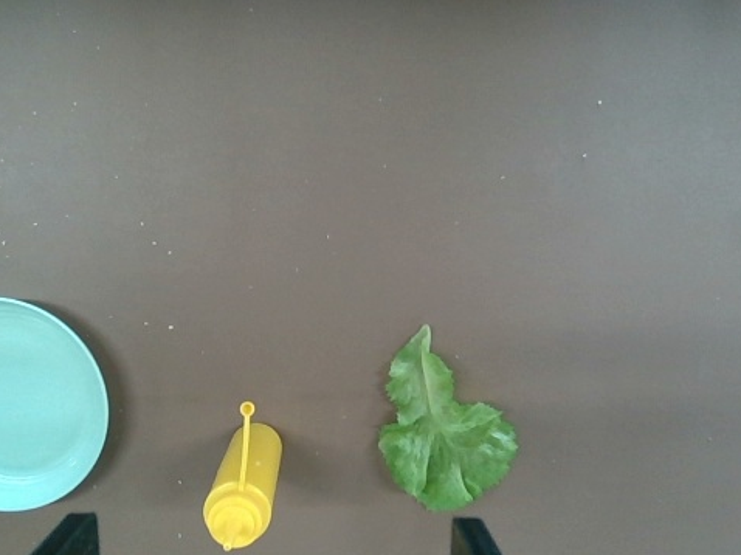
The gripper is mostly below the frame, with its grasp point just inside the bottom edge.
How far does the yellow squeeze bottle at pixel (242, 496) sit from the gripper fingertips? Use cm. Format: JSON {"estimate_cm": 26.0}
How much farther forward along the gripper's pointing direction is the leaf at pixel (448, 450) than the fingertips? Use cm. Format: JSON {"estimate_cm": 37.2}
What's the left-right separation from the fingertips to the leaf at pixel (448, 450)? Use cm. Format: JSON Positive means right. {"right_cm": 13.1}
